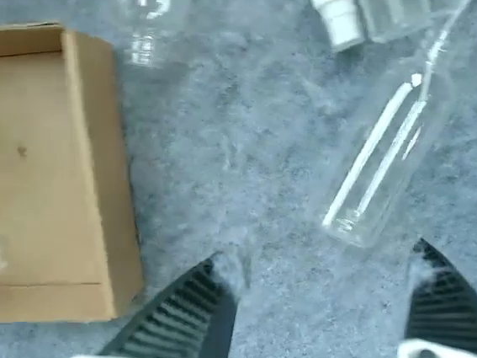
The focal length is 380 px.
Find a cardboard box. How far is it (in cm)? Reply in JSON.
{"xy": [88, 160], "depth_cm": 20.7}
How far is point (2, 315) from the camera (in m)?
0.22
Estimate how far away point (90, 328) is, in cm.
27.1
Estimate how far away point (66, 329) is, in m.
0.28
